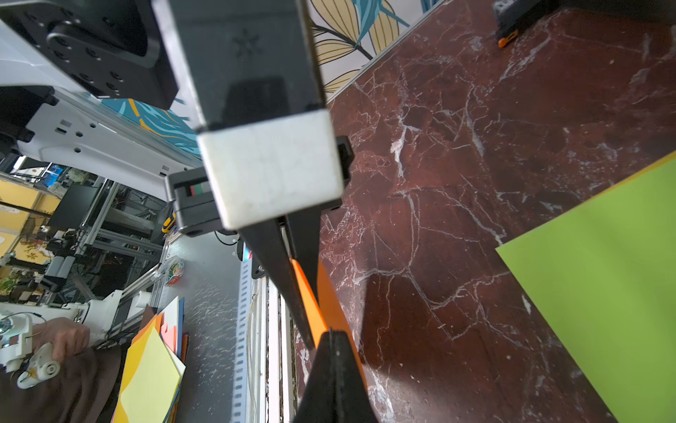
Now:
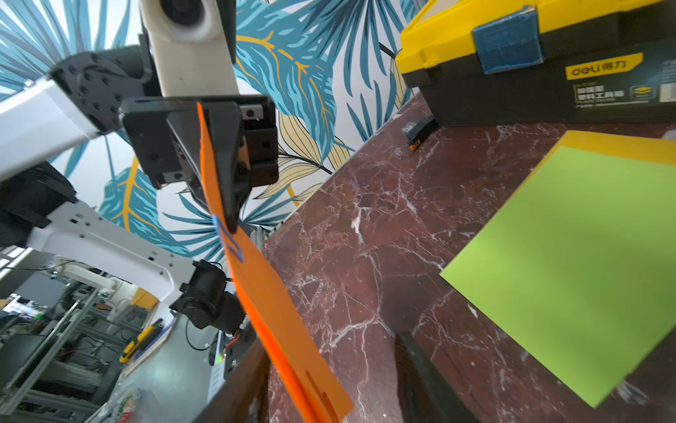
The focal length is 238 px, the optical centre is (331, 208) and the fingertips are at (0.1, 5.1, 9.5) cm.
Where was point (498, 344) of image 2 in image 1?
[547, 350]
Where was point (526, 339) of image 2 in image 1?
[585, 359]
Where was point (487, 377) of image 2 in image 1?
[522, 375]
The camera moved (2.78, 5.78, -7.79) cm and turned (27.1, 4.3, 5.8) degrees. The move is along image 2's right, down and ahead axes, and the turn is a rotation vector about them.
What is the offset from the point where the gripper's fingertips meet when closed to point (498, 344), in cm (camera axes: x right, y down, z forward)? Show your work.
In image 1: (547, 350)
Lens distortion: small
Corrected for the turn = (547, 350) rotated by (-27.1, -4.3, -5.8) degrees = (641, 516)
Shift in y = 516 − 344 = 172 px
Pixels from centre = 516 − 208 = 308 px
Depth = (focal length × move down − pixels from centre × move ahead) ÷ shift = (238 × 5.78 − 308 × (-7.79)) ÷ 172 = (1375.64 − (-2399.32)) ÷ 172 = 3774.96 ÷ 172 = 21.9 cm
Right of the camera ≈ 15.4 cm
Down from the camera ≈ 11.6 cm
Offset = (right, down, depth) − fingertips = (15.4, 11.6, 21.9) − (0.1, 5.1, 9.5) = (15.3, 6.5, 12.4) cm
Between the fingers? no
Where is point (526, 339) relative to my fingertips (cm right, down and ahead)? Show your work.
In image 1: (585, 359)
Lens distortion: small
Corrected for the turn = (585, 359) rotated by (-27.1, -4.3, -5.8) degrees = (697, 524)
Shift in y = 524 − 339 = 185 px
Pixels from centre = 524 − 208 = 316 px
Depth = (focal length × move down − pixels from centre × move ahead) ÷ shift = (238 × 5.78 − 316 × (-7.79)) ÷ 185 = (1375.64 − (-2461.64)) ÷ 185 = 3837.28 ÷ 185 = 20.7 cm
Right of the camera ≈ 17.0 cm
Down from the camera ≈ 10.6 cm
Offset = (right, down, depth) − fingertips = (17.0, 10.6, 20.7) − (0.1, 5.1, 9.5) = (16.9, 5.5, 11.2) cm
Between the fingers? no
